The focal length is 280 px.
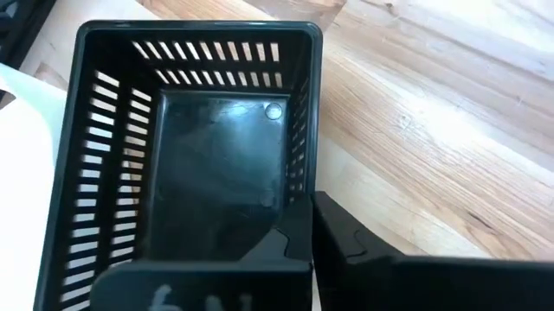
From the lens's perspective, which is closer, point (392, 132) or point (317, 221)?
point (317, 221)

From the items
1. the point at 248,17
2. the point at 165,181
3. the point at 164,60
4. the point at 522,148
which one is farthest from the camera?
the point at 248,17

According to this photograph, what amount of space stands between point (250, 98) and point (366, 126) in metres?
0.072

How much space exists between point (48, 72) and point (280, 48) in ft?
1.020

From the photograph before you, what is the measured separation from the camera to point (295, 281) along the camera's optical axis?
0.034 metres

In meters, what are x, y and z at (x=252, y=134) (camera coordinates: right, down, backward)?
(-0.015, -0.014, -0.174)

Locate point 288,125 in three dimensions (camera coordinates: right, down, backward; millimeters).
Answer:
(7, -19, -170)

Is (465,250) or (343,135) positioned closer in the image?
(465,250)

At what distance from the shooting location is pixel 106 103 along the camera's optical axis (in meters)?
0.146

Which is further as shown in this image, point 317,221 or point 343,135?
point 343,135

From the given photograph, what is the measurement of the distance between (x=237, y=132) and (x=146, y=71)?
6.3 centimetres

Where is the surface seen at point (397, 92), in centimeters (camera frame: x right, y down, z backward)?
(6.7, -3.6, -15.4)

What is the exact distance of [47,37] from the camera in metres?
0.318

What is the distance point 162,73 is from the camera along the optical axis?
164 millimetres

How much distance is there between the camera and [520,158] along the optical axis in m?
0.128

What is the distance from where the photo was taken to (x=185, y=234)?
0.168 metres

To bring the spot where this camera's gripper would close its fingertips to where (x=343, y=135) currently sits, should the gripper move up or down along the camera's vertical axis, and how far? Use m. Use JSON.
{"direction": "up", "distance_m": 0.031}

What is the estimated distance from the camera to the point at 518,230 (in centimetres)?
12.5

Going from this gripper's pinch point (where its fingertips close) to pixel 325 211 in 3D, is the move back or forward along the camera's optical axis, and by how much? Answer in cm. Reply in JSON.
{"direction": "back", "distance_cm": 2.4}

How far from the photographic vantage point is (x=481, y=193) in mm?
132

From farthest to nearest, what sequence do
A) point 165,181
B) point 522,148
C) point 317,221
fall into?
point 165,181 → point 522,148 → point 317,221

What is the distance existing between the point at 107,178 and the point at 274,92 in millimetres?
106

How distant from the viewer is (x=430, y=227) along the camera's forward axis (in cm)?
13.9

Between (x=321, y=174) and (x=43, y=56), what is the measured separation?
35.2cm

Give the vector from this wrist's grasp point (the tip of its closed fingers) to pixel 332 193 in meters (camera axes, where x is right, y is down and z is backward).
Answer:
(0.021, 0.003, -0.052)

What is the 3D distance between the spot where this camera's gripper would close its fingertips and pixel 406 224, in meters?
0.068

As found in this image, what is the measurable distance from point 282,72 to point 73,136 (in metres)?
0.107
